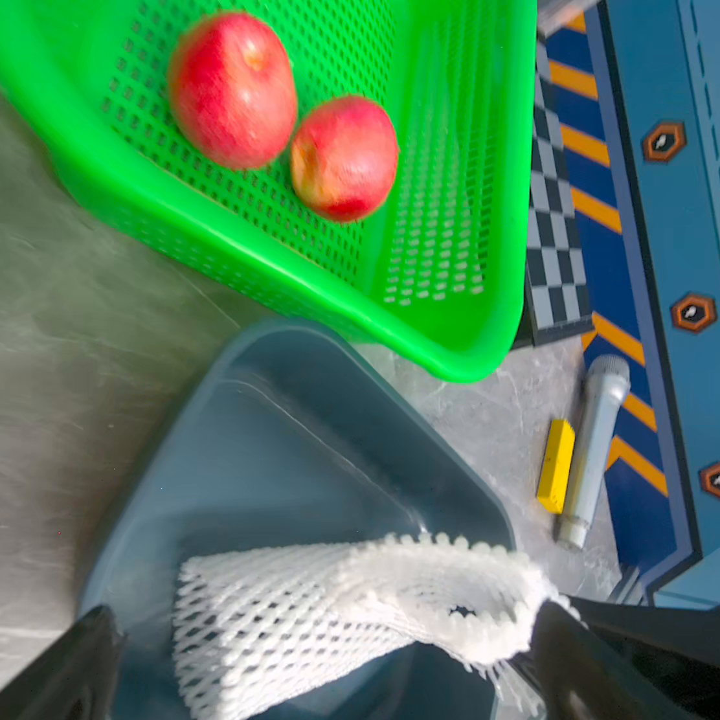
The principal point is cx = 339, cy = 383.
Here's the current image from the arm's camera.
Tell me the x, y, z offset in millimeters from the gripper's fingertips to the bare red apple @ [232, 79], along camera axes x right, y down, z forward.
(-42, -175, 95)

